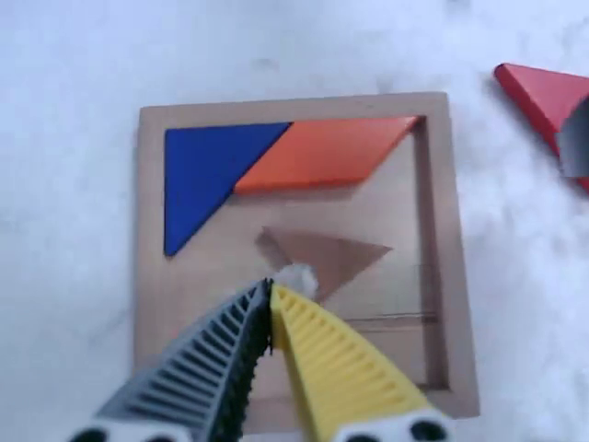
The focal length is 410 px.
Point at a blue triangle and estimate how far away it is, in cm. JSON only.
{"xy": [207, 160], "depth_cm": 15.7}
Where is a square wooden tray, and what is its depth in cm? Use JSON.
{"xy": [406, 303], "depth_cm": 15.6}
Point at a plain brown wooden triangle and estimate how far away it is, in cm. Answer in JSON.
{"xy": [336, 260], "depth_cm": 15.9}
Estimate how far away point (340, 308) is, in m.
0.16
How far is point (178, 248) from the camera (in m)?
0.15
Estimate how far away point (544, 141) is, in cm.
17.0
